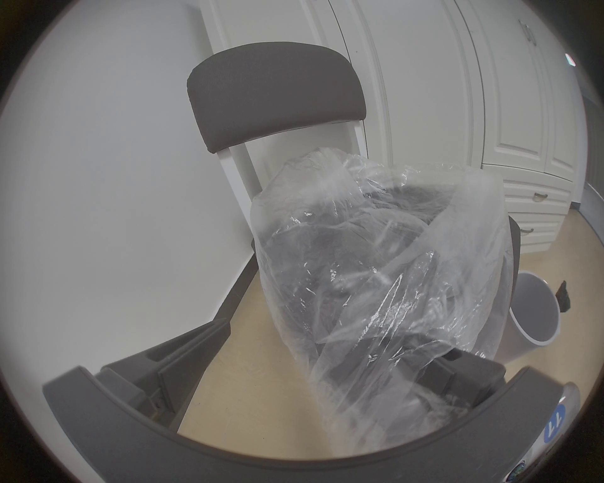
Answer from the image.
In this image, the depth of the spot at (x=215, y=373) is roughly 47.7 cm.
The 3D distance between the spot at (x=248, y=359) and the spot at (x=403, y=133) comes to 90.8 cm.
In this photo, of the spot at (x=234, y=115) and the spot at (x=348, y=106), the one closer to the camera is the spot at (x=234, y=115).
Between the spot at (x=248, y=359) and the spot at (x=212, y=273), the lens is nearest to the spot at (x=248, y=359).
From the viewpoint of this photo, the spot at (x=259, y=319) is 64.8 cm away.
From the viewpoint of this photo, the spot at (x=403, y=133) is 36.8 cm away.
